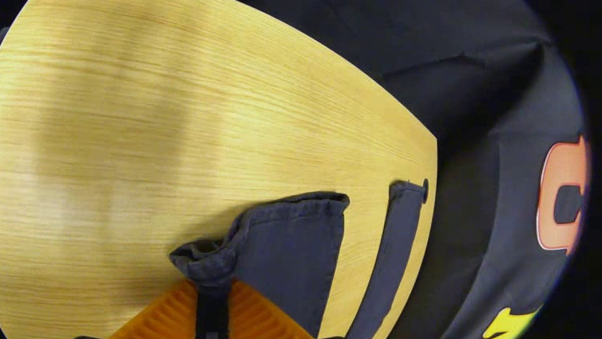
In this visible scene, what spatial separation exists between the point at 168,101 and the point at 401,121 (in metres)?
0.33

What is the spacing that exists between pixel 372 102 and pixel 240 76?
0.584ft

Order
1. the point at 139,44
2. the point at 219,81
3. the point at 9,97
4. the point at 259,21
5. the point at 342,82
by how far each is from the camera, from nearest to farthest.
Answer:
1. the point at 9,97
2. the point at 139,44
3. the point at 219,81
4. the point at 259,21
5. the point at 342,82

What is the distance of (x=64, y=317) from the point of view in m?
0.06

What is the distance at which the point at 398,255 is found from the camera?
356 millimetres

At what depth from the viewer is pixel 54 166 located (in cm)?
6.8

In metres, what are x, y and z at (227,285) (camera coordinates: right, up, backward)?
(-0.035, -0.072, -0.121)

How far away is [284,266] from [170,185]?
0.327ft

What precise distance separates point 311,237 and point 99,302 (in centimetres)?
14.5

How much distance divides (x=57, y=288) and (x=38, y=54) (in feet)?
0.42

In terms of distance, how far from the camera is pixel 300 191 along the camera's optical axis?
17.8cm

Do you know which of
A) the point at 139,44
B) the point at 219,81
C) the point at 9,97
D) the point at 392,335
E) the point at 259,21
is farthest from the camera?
the point at 392,335

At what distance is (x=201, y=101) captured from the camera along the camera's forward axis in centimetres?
12.2

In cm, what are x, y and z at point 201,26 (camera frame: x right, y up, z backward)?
(-5.0, 9.6, -12.0)

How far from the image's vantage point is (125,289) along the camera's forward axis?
9.1cm

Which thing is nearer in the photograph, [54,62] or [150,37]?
[54,62]

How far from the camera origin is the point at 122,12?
8.5 cm

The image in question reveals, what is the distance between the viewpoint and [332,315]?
235 mm

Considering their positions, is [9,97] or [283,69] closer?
[9,97]

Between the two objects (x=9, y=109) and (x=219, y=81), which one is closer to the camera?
(x=9, y=109)

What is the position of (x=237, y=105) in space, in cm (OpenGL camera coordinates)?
(-3.5, 4.2, -13.9)

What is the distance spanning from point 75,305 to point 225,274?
8.3 cm

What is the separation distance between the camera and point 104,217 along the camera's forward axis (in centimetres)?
8.5
